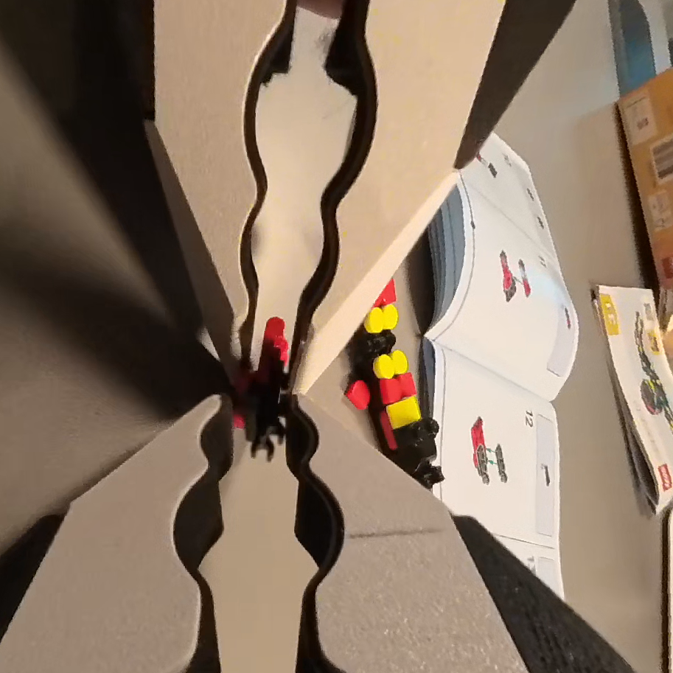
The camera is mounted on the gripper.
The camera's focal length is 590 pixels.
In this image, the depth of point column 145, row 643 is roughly 2.6in.
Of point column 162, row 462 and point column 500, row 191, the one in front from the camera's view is point column 162, row 462.
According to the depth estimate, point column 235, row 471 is 6.0in from the camera.
